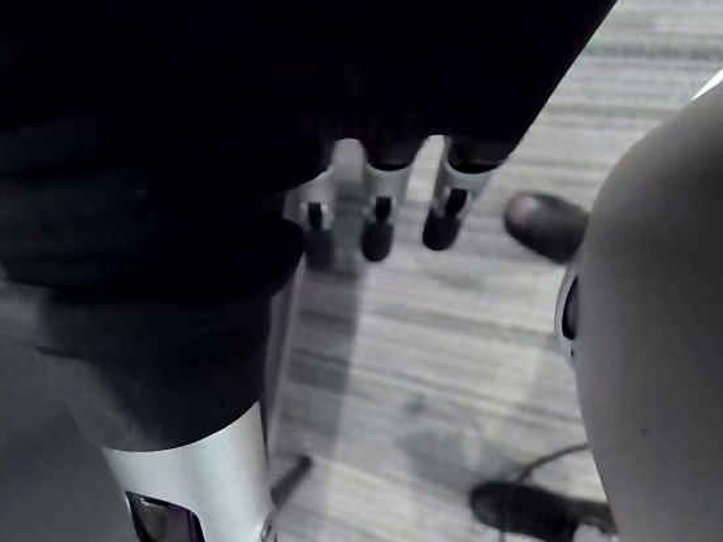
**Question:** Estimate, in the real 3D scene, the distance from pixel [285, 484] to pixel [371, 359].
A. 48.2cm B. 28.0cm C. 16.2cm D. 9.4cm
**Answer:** B

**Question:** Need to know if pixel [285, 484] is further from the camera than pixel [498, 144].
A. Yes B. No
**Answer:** A

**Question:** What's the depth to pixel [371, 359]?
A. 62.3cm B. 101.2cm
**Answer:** A

